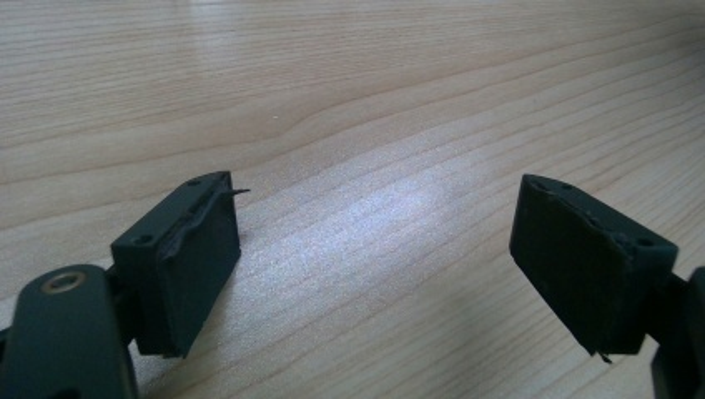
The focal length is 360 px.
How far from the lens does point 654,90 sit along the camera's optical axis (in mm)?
198

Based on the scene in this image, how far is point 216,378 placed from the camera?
88 millimetres

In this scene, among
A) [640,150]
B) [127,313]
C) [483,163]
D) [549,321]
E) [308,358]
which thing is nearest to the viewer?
[127,313]

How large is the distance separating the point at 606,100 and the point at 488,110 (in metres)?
0.076

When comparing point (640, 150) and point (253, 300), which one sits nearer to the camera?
point (253, 300)

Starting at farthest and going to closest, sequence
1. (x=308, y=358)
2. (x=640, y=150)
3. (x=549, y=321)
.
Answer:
(x=640, y=150) → (x=549, y=321) → (x=308, y=358)

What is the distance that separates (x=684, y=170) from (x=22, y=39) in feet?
0.899

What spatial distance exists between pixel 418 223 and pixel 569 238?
0.164ft

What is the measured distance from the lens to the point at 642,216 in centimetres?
14.8

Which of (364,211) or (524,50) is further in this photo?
(524,50)

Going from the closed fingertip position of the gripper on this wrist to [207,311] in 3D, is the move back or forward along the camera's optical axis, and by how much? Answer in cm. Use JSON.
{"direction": "back", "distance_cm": 3.0}

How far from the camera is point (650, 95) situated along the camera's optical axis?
0.638ft

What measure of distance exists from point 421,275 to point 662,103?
18.3 cm

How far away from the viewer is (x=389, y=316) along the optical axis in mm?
104

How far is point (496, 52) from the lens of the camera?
0.179m

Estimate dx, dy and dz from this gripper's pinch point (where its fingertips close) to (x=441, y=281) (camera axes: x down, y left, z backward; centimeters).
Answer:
(3.0, -2.3, -0.6)

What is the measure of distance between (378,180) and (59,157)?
0.097 m

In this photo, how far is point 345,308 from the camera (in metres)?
0.103

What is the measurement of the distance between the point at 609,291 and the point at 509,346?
0.157ft

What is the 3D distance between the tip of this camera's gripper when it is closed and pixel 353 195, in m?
0.014

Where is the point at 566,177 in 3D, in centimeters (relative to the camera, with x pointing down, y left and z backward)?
(-0.9, -8.9, -14.9)

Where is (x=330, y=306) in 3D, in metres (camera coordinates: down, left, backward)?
(0.030, 0.006, -0.102)

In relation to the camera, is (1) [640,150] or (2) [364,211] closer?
(2) [364,211]

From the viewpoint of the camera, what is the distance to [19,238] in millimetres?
92

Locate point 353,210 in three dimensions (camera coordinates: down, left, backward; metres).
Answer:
(0.003, 0.000, -0.118)

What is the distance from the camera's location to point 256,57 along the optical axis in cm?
14.0

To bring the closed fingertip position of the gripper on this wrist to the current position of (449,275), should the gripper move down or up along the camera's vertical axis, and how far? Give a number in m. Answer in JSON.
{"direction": "down", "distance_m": 0.029}
